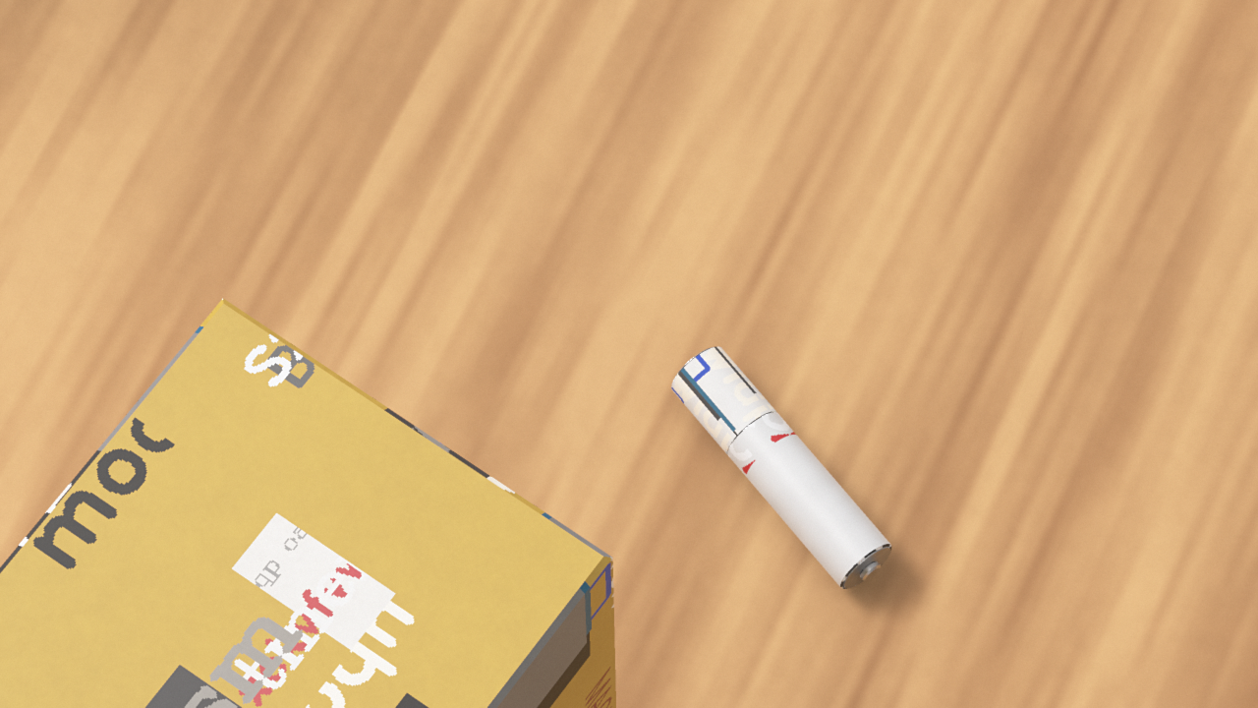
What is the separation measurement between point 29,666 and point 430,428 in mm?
197

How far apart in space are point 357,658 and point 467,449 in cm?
19.1

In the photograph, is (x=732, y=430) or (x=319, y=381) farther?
(x=732, y=430)

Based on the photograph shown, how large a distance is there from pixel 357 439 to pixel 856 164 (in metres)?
0.215

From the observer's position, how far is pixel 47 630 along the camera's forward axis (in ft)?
1.844

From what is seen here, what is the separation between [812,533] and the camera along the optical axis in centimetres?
73.4

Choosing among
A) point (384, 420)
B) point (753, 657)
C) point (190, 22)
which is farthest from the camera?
point (190, 22)

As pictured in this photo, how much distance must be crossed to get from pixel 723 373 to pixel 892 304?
0.112 feet

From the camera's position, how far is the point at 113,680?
559mm

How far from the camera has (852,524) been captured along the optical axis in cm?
73.3

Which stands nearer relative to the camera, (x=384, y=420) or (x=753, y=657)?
(x=384, y=420)

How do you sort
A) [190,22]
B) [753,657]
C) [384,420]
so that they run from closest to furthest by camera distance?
[384,420]
[753,657]
[190,22]

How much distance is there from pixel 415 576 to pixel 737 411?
182mm

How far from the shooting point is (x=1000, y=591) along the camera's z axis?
73.9 centimetres

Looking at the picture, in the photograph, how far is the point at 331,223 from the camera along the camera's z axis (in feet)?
2.515

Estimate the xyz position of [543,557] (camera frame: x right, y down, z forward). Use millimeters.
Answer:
(-10, 25, 565)

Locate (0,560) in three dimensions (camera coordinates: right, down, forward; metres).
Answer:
(-0.100, 0.033, 0.742)

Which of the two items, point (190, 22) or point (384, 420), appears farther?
point (190, 22)

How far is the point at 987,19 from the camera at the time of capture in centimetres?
78.1

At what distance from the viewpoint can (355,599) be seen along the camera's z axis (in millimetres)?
563

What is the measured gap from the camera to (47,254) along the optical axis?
76.4cm

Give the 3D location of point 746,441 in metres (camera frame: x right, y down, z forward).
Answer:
(0.019, 0.014, 0.739)

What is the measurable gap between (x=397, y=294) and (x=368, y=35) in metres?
0.048
